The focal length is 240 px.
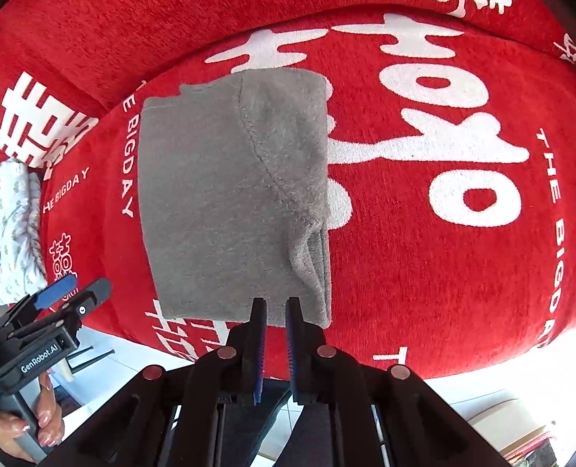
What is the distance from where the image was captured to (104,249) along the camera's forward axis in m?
0.378

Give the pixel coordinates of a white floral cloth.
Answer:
[8, 232]

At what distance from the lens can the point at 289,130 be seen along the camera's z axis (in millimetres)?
206

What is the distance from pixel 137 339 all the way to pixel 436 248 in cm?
51.2

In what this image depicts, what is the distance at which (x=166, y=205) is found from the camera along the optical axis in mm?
241

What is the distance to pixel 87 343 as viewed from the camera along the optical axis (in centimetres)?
119.6

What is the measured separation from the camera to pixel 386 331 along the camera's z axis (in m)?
0.230

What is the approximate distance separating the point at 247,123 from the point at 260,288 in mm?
154

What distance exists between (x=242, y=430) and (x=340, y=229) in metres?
0.331

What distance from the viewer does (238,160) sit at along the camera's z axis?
217 millimetres

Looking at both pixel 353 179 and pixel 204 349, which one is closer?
pixel 353 179

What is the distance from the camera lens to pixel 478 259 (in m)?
0.195

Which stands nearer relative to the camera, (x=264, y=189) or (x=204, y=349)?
(x=264, y=189)

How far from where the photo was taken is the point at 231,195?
0.219 m

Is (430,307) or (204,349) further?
(204,349)

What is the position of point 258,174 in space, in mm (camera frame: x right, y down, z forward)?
(-25, -53, 212)

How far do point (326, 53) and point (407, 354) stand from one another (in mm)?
370

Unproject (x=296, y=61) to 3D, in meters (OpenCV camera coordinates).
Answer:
(0.014, -0.216, 0.252)
